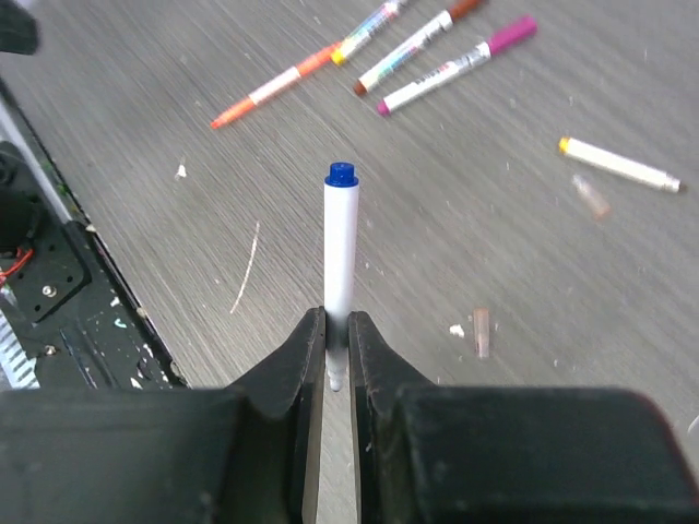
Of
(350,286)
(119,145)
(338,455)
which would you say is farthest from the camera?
(119,145)

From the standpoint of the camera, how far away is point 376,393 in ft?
0.250

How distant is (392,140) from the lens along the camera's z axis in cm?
35.2

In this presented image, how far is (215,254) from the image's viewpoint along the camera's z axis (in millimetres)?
366

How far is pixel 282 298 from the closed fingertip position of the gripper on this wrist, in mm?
200

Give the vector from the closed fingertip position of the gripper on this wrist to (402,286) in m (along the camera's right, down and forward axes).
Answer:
(0.047, -0.003, 0.175)

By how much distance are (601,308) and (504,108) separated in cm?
16.8

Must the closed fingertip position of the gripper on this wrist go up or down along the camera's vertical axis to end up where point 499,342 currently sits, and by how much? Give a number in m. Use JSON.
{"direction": "down", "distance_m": 0.035}

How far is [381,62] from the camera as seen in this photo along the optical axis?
37.0cm

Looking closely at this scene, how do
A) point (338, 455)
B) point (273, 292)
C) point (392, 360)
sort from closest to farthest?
point (392, 360), point (338, 455), point (273, 292)

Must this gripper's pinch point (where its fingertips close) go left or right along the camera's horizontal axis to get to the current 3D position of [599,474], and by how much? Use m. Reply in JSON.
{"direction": "right", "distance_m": 0.020}

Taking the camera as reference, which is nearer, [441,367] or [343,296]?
[343,296]

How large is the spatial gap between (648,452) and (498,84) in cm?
36.5

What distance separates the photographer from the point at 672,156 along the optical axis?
0.301 metres

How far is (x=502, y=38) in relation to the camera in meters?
0.340

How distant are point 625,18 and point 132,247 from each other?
0.451 m

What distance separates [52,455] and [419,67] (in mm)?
387

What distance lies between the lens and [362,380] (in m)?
0.085

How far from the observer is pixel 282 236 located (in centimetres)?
35.6

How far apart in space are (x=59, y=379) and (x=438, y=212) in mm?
352

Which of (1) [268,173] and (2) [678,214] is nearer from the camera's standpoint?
(2) [678,214]

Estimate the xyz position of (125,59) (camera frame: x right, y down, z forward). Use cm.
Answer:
(-22.7, -21.5, 44.1)

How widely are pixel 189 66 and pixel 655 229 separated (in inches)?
16.72

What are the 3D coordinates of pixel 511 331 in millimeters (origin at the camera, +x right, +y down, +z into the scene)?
(118, 45, 300)

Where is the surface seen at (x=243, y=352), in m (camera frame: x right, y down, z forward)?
(-0.080, 0.068, 0.342)

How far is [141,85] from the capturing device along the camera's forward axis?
16.83 inches
